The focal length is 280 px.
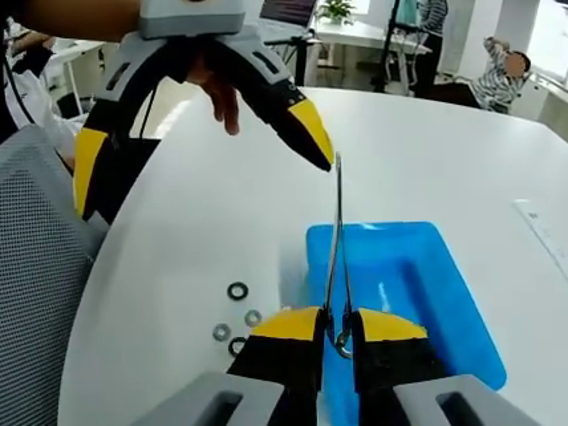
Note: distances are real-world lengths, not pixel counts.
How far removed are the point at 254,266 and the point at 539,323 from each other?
311mm

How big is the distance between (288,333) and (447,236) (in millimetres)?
282

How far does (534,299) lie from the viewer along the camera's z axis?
0.212 metres

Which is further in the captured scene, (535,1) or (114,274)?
(535,1)

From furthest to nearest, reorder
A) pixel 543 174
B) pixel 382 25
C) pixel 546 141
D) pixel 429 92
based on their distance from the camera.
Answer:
pixel 382 25
pixel 429 92
pixel 546 141
pixel 543 174

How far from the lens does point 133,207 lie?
32.1 cm

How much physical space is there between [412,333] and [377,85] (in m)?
2.361

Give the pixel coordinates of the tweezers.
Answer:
(337, 238)

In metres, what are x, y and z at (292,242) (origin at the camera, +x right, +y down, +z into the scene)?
(0.008, 0.030, 0.291)

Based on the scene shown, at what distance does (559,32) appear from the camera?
2213 millimetres

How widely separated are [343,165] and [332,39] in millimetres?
1876

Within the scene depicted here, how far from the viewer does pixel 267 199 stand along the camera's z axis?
34.1 centimetres

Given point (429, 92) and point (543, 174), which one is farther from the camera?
point (429, 92)

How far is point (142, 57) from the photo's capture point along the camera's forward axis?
14.6 cm

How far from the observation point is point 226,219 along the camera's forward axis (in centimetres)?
31.3

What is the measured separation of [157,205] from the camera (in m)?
0.327

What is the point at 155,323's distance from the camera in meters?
0.217

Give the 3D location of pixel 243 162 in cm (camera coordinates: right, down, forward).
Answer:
(-6.0, -7.1, 39.8)
